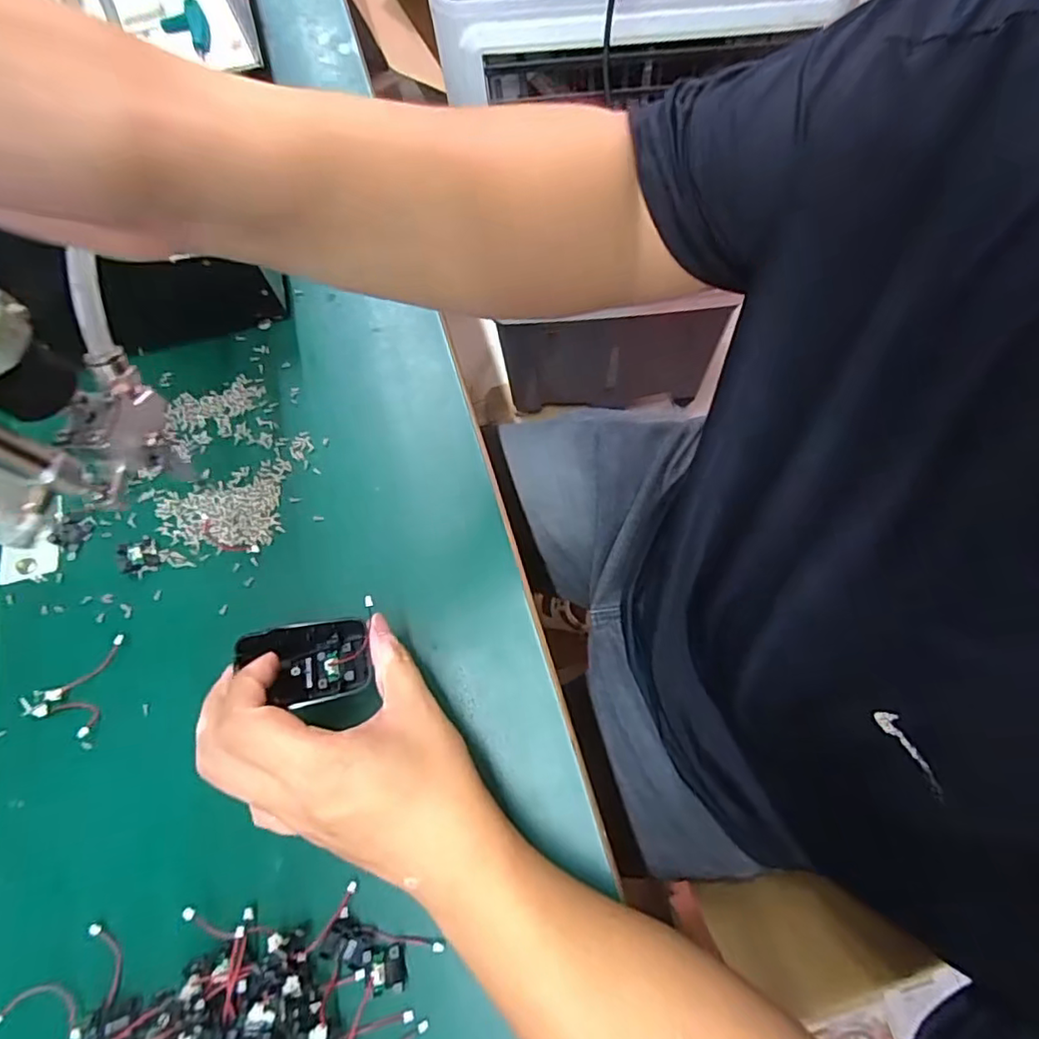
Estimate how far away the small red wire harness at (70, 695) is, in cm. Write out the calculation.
Edge pixels: (123, 632), (79, 739)
True span ~ 7.4 cm
Apparent span = sqrt((123 - 79)**2 + (739 - 632)**2) = 116 px
Focal length ~ 590 px
Distance from the camera = focal length * true span / apparent span = 590 * 7.4 / 116 = 37.6 cm
